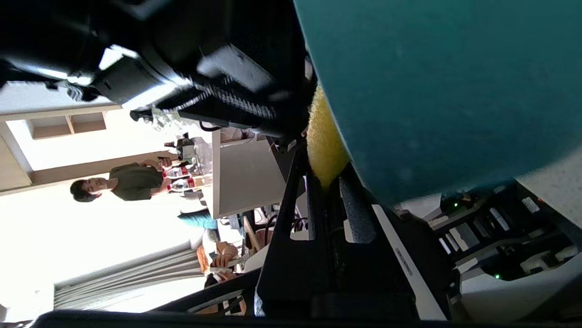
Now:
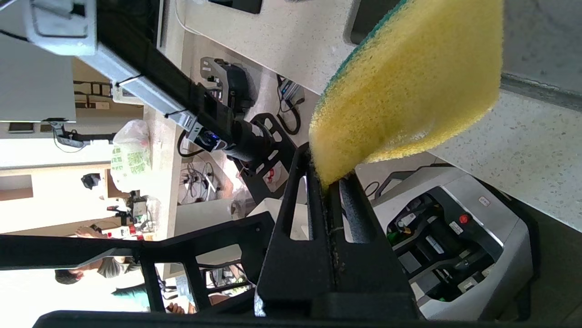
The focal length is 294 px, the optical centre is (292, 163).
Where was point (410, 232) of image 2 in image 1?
[470, 199]
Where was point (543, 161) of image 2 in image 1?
out of view
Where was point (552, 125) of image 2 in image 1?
out of view
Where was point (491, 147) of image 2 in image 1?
out of view
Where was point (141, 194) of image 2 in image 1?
[189, 137]
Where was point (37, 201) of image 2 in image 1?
[108, 134]
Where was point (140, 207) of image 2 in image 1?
[189, 151]
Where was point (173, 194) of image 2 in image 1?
[216, 143]
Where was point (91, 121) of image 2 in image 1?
hidden
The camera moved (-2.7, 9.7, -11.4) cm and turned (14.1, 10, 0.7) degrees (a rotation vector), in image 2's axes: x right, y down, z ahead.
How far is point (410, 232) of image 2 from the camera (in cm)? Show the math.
Same point in image 1: (470, 199)
Lens distortion: small
Without the rotation = (470, 199) rotated by (-14.1, -10, -0.7) degrees = (415, 268)
Shift in y = 268 - 232 = 36 px
Pixels from centre = 268 - 163 = 105 px
Depth = (focal length * move down - pixels from centre * move ahead) / shift = (294 * 9.7 - 105 * (-11.4)) / 36 = (2851.8 - (-1197)) / 36 = 4048.8 / 36 = 112.5 cm
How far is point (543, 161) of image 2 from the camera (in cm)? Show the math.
Same point in image 1: out of view, so can't triangulate
Estimated depth: about 29.6 cm
